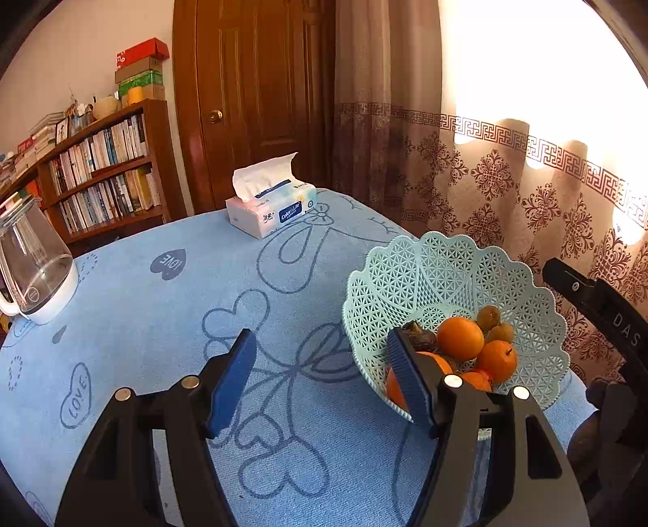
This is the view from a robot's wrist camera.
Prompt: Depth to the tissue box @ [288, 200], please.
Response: 37.4cm.

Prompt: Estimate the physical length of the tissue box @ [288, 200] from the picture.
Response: 15.0cm.

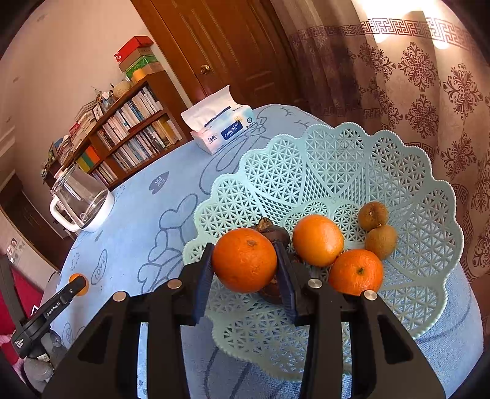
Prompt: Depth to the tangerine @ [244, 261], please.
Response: 9.4cm.

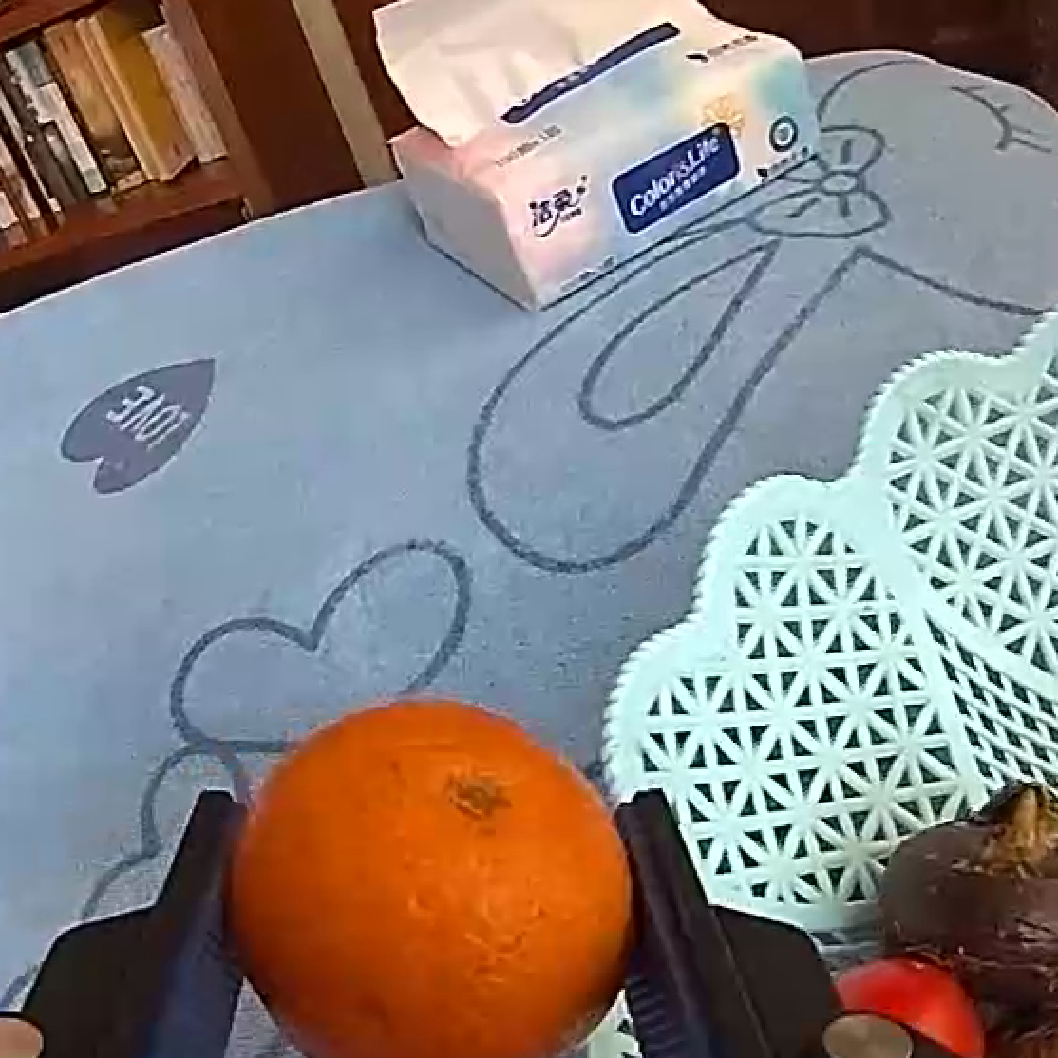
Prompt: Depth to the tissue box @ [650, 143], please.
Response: 35.6cm.

